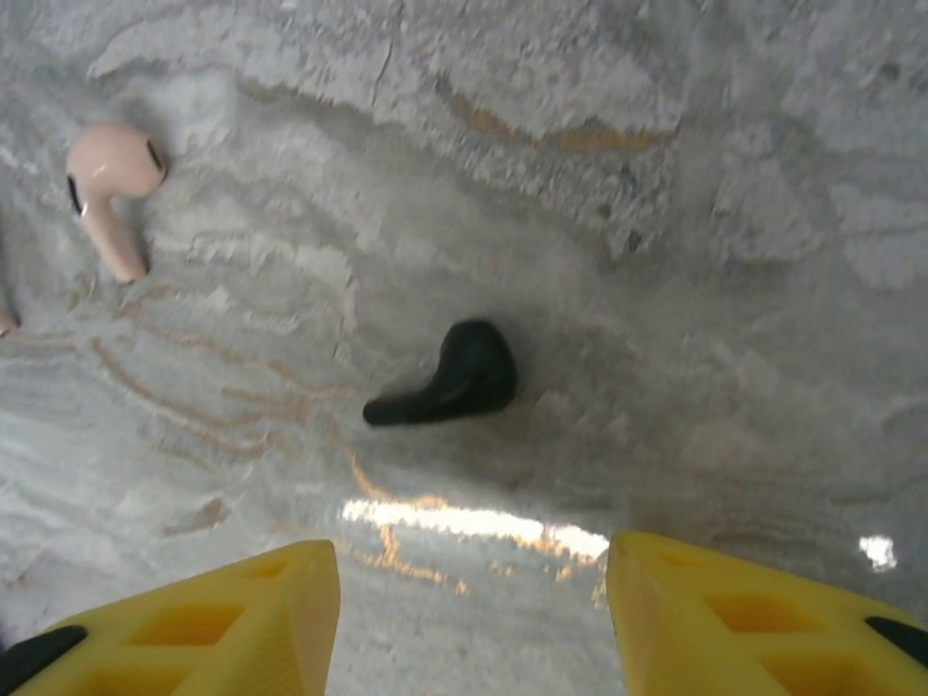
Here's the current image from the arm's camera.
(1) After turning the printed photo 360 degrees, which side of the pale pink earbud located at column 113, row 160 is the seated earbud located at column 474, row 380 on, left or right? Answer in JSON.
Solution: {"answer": "right"}
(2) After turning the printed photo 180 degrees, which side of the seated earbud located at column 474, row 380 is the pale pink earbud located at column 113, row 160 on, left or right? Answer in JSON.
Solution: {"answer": "right"}
